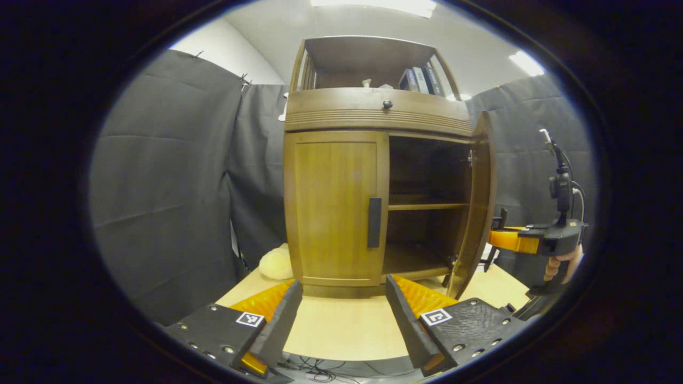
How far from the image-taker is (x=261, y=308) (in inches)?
3.16

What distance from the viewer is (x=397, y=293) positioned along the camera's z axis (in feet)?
0.336

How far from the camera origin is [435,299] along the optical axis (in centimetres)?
8.4

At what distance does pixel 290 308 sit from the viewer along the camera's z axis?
96 mm
